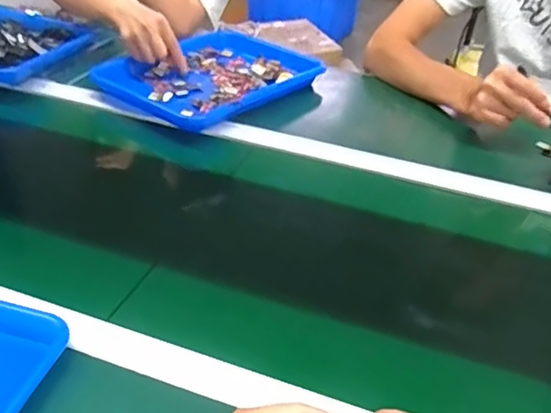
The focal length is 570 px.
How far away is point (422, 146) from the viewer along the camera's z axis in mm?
942

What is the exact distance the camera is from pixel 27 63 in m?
0.910

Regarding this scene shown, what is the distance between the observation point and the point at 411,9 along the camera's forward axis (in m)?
1.026

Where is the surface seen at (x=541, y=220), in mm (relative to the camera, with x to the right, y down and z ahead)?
(422, 33, 931)

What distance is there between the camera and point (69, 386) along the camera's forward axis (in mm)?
462

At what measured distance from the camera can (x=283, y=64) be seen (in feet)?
3.381

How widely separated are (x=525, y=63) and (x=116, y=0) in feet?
2.227

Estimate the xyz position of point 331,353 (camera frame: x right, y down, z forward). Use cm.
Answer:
(6.0, 15.8, 58.3)

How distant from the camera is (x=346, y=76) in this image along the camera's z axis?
1.031m

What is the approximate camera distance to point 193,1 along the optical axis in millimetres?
1101

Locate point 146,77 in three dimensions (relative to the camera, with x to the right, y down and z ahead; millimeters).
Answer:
(-213, -196, 985)

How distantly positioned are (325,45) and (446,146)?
4.811 ft

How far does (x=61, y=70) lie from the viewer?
3.268ft

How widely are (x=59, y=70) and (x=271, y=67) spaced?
0.349 m

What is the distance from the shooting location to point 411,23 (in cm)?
102.6
